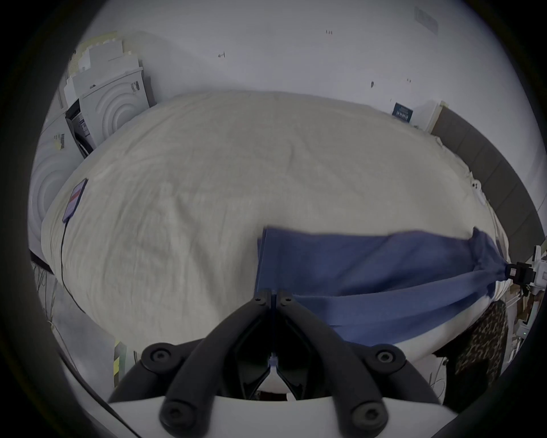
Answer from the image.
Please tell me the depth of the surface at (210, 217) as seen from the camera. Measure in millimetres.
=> Roughly 215 millimetres from the viewpoint.
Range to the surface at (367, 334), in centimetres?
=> Depth: 12.9 centimetres.
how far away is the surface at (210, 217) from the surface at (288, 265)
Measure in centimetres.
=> About 12.4 centimetres apart.
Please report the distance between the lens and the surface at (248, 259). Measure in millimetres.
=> I'd say 186 millimetres.
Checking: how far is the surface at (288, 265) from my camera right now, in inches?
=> About 7.0 inches.
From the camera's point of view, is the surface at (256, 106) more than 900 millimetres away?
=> No.
